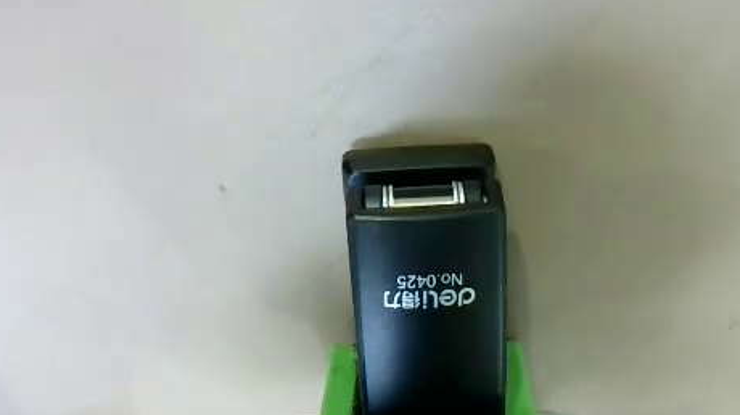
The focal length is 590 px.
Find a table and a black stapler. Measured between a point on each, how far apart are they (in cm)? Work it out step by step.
Table: pixel (123, 32), depth ~ 12.5 cm
Black stapler: pixel (427, 356), depth ~ 10.5 cm
Offset in the image plane ~ 10.0 cm
Depth offset = 12.5 - 10.5 = 2.0 cm
Distance = sqrt(offset in the image plane**2 + depth offset**2) = sqrt(10.0**2 + 2.0**2) = 10.2 cm
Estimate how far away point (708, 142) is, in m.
0.118
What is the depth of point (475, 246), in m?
0.100
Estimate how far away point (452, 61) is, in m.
0.119
